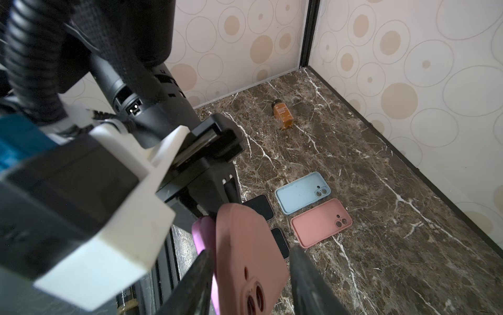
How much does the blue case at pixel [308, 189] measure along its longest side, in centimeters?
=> 15.2
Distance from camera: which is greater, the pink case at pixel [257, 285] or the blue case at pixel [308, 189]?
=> blue case
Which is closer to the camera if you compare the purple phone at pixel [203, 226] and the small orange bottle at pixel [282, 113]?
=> purple phone
